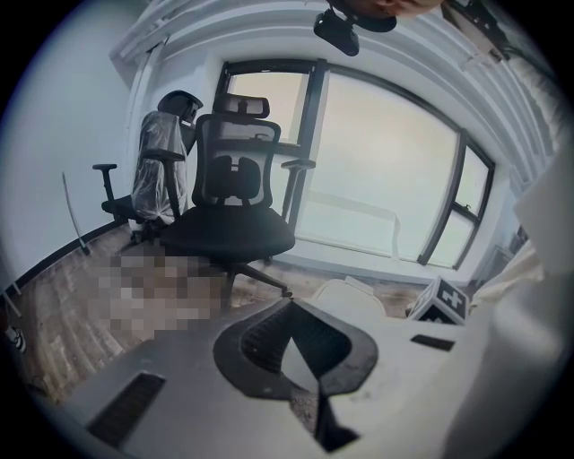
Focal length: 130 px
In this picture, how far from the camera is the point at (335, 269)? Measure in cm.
109 cm

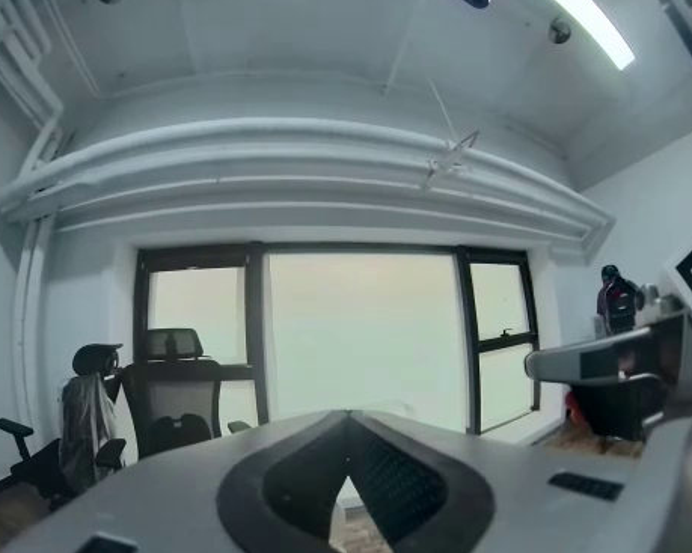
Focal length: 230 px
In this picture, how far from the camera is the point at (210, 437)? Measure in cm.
92 cm

